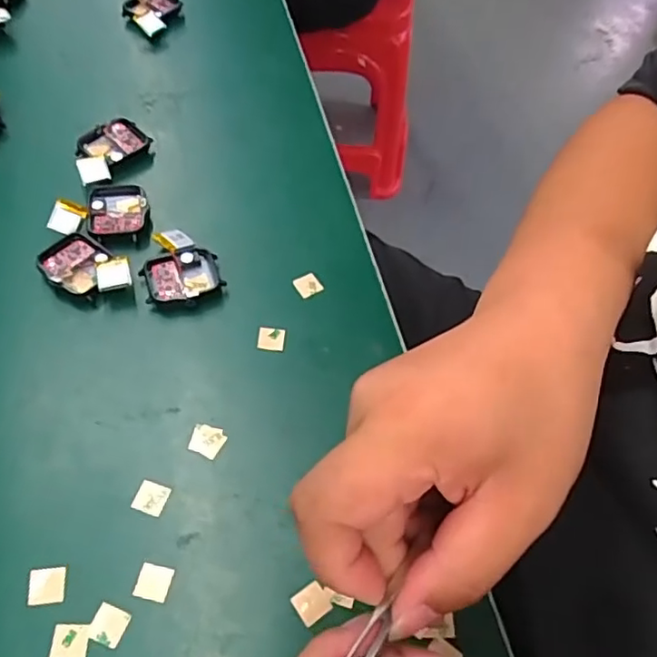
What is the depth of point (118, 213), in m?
0.39
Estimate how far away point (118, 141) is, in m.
0.42
